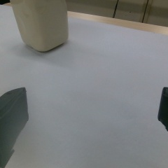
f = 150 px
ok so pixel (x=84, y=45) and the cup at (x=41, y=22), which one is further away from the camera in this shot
pixel (x=84, y=45)
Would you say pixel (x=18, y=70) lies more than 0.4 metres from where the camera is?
no
